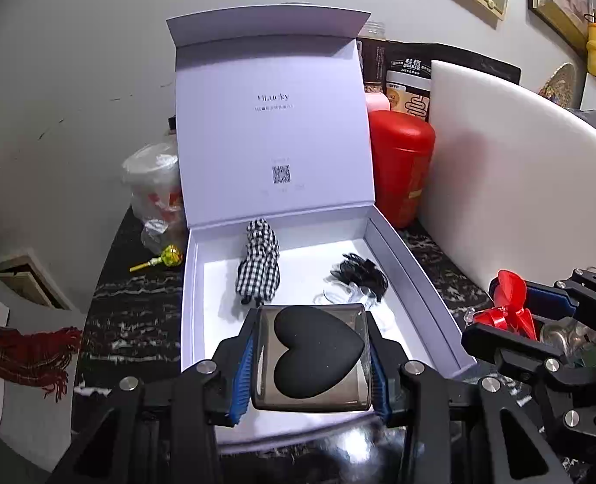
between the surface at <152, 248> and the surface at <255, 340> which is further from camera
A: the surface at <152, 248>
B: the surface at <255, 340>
A
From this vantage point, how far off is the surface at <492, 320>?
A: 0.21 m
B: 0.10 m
B
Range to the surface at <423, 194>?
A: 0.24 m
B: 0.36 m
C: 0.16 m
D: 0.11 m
B
